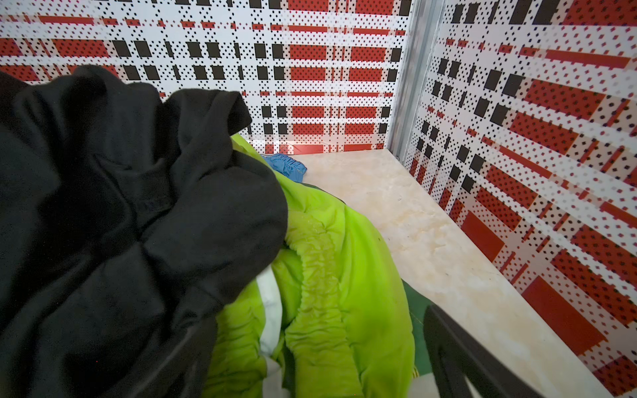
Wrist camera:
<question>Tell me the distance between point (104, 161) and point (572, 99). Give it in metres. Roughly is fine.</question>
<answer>0.37 metres.</answer>
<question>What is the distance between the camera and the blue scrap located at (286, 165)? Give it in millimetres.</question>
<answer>385 millimetres.</answer>
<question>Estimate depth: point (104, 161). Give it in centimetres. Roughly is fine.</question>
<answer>10 centimetres.</answer>
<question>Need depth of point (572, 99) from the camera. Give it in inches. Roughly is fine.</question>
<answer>9 inches.</answer>
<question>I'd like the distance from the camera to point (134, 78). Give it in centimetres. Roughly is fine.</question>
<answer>39 centimetres.</answer>
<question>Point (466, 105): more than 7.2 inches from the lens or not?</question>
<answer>Yep.</answer>
